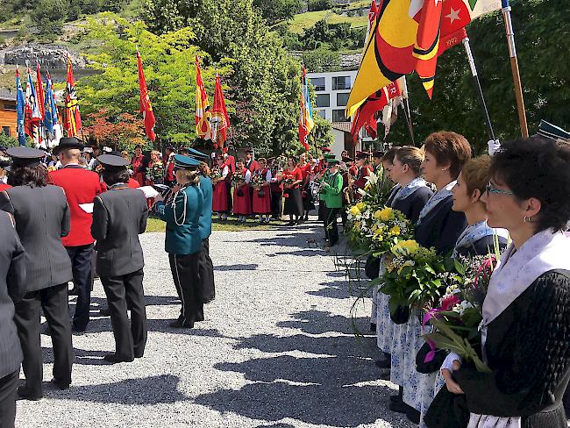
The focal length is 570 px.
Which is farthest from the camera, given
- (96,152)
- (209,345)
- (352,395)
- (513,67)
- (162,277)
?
(96,152)

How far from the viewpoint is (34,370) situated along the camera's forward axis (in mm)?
4844

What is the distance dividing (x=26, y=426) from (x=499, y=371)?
12.6ft

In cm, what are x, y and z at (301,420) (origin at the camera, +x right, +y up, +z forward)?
(13, -162, 444)

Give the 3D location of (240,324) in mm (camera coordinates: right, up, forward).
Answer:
(-555, -1390, 7082)

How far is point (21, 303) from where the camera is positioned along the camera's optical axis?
15.7ft

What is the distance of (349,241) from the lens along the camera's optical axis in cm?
526

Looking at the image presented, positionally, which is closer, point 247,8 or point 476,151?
point 476,151

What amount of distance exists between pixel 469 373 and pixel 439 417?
34 centimetres

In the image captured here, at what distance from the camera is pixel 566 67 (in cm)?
1476

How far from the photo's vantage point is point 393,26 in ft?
16.0

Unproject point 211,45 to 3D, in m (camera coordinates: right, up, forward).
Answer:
(-4.52, 10.42, 34.91)

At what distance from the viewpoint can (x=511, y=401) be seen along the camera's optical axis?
6.50 ft

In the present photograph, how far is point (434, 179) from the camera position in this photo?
4.14 meters

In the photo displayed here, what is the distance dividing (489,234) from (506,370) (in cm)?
146

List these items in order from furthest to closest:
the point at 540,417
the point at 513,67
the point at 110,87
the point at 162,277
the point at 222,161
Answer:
the point at 110,87 > the point at 222,161 > the point at 162,277 > the point at 513,67 > the point at 540,417

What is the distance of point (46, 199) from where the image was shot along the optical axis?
4934mm

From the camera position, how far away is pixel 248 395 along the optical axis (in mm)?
4957

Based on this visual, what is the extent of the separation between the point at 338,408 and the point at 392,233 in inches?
59.6

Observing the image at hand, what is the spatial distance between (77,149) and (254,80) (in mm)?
29836

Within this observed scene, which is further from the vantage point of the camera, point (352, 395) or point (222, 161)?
point (222, 161)

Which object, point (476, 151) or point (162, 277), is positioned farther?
point (476, 151)

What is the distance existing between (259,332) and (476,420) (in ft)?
15.3
